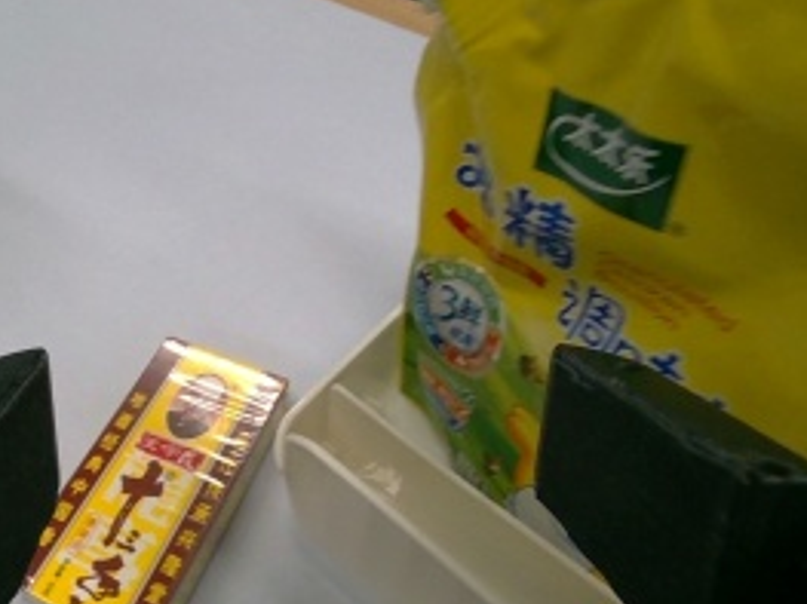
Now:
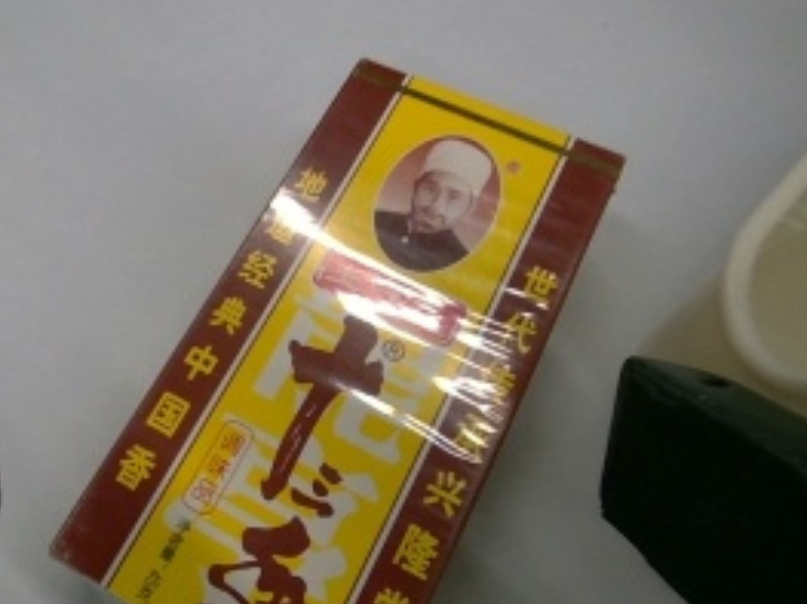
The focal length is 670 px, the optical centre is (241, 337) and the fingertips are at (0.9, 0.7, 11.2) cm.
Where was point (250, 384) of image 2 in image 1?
[101, 495]
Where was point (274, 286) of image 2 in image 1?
[116, 449]
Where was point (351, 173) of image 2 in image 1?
[158, 393]
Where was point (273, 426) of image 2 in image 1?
[110, 514]
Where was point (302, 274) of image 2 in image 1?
[130, 443]
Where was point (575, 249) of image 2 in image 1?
[262, 421]
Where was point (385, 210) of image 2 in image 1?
[172, 410]
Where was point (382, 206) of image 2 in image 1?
[171, 409]
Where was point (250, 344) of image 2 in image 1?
[103, 477]
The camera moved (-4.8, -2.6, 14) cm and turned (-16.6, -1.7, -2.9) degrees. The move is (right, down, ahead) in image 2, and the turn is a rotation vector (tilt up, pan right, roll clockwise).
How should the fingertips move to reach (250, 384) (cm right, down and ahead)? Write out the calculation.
Match in image 1: (101, 495)
Lens distortion: small
With the camera's turn undone = (101, 495) rotated by (16.6, 1.7, 2.9) degrees = (122, 291)
Disparity in x = 122 - 250 = -128 px
Pixels from centre = 122 - 241 = -119 px
Depth = (focal length * move right - pixels from centre * move ahead) / disparity = (670 * (-4.8) - (-119) * 14) / (-128) = (-3216 - (-1666)) / (-128) = -1550 / (-128) = 12.1 cm
Right of the camera = (x - centre x) * depth / focal length = (250 - 241) * 12.1 / 670 = 0.2 cm
Down from the camera = (y - centre y) * depth / focal length = (384 - 337) * 12.1 / 670 = 0.8 cm
From the fingertips = (right, down, depth) - fingertips = (0.2, 0.8, 12.1) - (0.9, 0.7, 11.2) = (-0.7, 0.1, 0.9) cm
If I closed now, would that point be between the fingertips? maybe
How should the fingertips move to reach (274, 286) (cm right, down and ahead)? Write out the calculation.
Match in image 1: (116, 449)
Lens distortion: small
With the camera's turn undone = (116, 449) rotated by (16.6, 1.7, 2.9) degrees = (137, 248)
Disparity in x = 137 - 274 = -137 px
Pixels from centre = 137 - 241 = -104 px
Depth = (focal length * move right - pixels from centre * move ahead) / disparity = (670 * (-4.8) - (-104) * 14) / (-137) = (-3216 - (-1456)) / (-137) = -1760 / (-137) = 12.8 cm
Right of the camera = (x - centre x) * depth / focal length = (274 - 241) * 12.8 / 670 = 0.6 cm
Down from the camera = (y - centre y) * depth / focal length = (286 - 337) * 12.8 / 670 = -1.0 cm
From the fingertips = (right, down, depth) - fingertips = (0.6, -1.0, 12.8) - (0.9, 0.7, 11.2) = (-0.3, -1.7, 1.6) cm
If I closed now, would that point be between the fingertips? no
